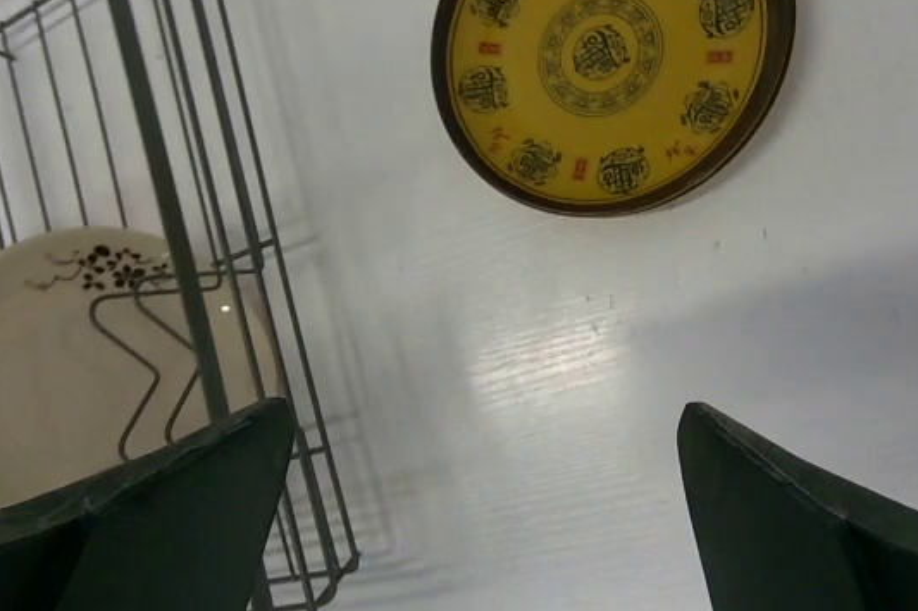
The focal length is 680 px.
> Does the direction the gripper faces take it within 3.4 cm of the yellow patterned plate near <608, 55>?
no
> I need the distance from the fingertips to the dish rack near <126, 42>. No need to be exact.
From the fingertips, the distance to the dish rack comes to 23 cm.
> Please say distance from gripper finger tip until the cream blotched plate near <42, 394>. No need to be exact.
The cream blotched plate near <42, 394> lies roughly 24 cm from the fingertips.
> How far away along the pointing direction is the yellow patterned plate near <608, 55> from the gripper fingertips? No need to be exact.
Only counting the approach direction, the yellow patterned plate near <608, 55> is forward of the fingertip plane by 20 cm.
